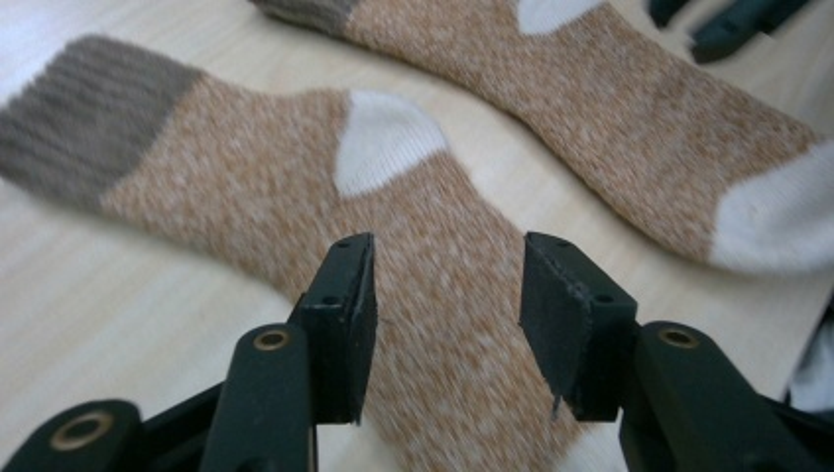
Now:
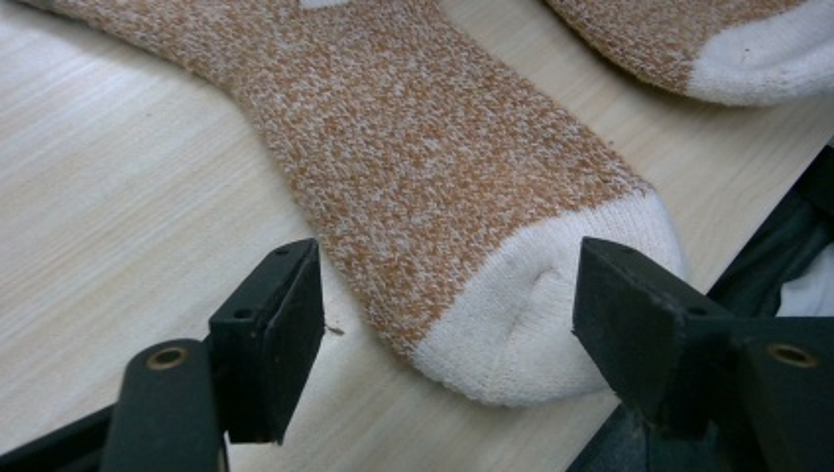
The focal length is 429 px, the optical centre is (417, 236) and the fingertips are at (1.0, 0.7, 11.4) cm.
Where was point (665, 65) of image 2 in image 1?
[687, 238]
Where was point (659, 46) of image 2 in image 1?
[678, 216]
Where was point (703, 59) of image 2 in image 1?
[719, 230]
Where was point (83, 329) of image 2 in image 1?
out of view
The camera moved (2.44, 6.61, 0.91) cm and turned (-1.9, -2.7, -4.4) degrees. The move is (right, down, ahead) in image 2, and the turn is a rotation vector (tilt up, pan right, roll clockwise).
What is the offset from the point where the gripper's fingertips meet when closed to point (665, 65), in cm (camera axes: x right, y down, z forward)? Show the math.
Same point in image 1: (687, 238)
Lens distortion: small
With the camera's turn undone = (687, 238) rotated by (1.9, 2.7, 4.4) degrees = (716, 246)
Parallax in y = 246 - 65 = 181 px
Pixels from centre = 246 - 236 = 10 px
Depth = (focal length · move down - pixels from centre · move ahead) / parallax = (429 · 6.61 - 10 · 0.91) / 181 = (2835.69 - 9.1) / 181 = 2826.59 / 181 = 15.6 cm
Right of the camera = (x - centre x) · depth / focal length = (665 - 417) · 15.6 / 429 = 9.0 cm
Down from the camera = (y - centre y) · depth / focal length = (65 - 236) · 15.6 / 429 = -6.2 cm
Offset = (right, down, depth) - fingertips = (9.0, -6.2, 15.6) - (1.0, 0.7, 11.4) = (8.0, -6.9, 4.2) cm
Is that point where the fingertips would close? no
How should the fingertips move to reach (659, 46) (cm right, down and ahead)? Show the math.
Same point in image 1: (678, 216)
Lens distortion: small
With the camera's turn undone = (678, 216) rotated by (1.9, 2.7, 4.4) degrees = (708, 222)
Parallax in y = 222 - 46 = 176 px
Pixels from centre = 222 - 236 = -14 px
Depth = (focal length · move down - pixels from centre · move ahead) / parallax = (429 · 6.61 - (-14) · 0.91) / 176 = (2835.69 - (-12.74)) / 176 = 2848.43 / 176 = 16.2 cm
Right of the camera ≈ 9.3 cm
Down from the camera ≈ -7.3 cm
Offset = (right, down, depth) - fingertips = (9.3, -7.3, 16.2) - (1.0, 0.7, 11.4) = (8.3, -8.0, 4.8) cm
Is that point where the fingertips would close? no
